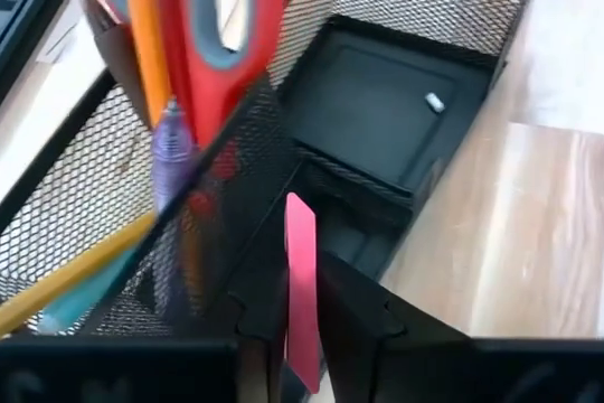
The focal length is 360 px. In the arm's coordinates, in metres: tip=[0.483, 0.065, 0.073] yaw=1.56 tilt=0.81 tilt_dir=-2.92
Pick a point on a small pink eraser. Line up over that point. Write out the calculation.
Small pink eraser: pixel (302, 334)
Spot straight below the gripper: (302, 268)
Offset right in the image ≈ 0.001 m
Offset up in the image ≈ -0.020 m
Image right, in the arm's axes = (cos(yaw), sin(yaw)) = (cos(1.56), sin(1.56)) = (0.011, 1.000)
Image up, in the arm's axes = (-sin(yaw), cos(yaw)) = (-1.000, 0.011)
Move = offset right × image right + offset up × image up = 0.001 × (0.011, 1.000) + (-0.020) × (-1.000, 0.011) = (0.020, 0.001) m
Goal = tip + move = (0.483, 0.065) + (0.020, 0.001) = (0.503, 0.066) m
Length of the move = √(0.020² + 0.001²) = 0.02002 m
Lined up already (within 0.02 m)? 0.02002 ≥ 0.02, so no
